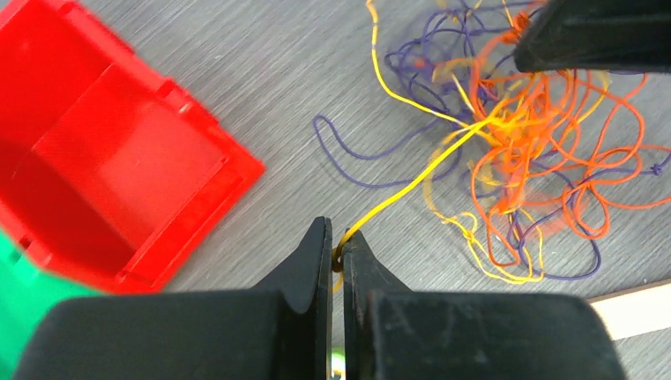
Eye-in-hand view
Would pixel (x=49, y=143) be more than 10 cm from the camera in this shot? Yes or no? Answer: yes
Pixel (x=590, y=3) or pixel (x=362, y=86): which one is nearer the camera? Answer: pixel (x=590, y=3)
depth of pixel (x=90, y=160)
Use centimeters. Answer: ~30.1 cm
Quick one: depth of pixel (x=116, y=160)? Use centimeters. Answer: ~29.9 cm
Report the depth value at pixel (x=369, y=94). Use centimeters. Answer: ~28.7 cm
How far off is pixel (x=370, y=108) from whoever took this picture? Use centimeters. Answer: ~28.5 cm
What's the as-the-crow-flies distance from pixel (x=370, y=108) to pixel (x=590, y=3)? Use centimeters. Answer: ~15.2 cm
